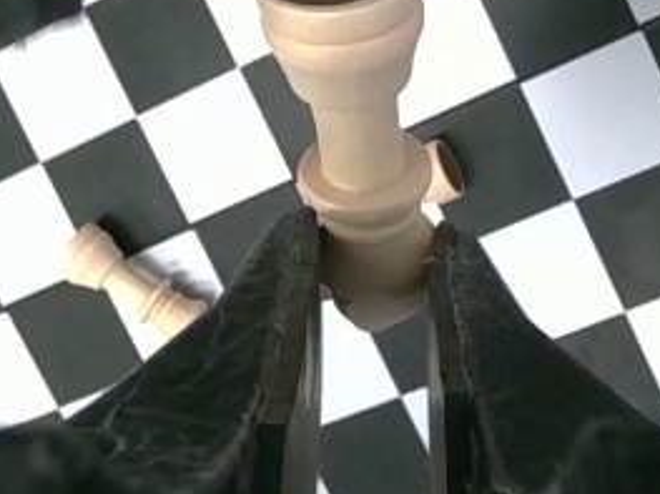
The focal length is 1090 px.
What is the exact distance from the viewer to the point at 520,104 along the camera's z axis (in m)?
0.294

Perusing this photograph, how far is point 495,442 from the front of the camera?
0.076 m

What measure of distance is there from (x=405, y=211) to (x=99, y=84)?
0.214 m

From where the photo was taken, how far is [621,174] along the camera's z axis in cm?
29.3

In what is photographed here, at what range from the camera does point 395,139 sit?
0.124 metres

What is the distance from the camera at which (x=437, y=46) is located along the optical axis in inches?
11.61

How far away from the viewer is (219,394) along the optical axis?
3.51 inches

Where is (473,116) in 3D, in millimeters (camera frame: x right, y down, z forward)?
(40, -36, 298)

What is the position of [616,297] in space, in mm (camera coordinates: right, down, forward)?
(81, 14, 304)

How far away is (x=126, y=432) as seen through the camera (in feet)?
0.265

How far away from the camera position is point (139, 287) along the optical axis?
328 millimetres

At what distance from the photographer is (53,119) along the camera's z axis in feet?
1.084

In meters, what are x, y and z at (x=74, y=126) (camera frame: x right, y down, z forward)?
(-0.076, -0.037, 0.329)
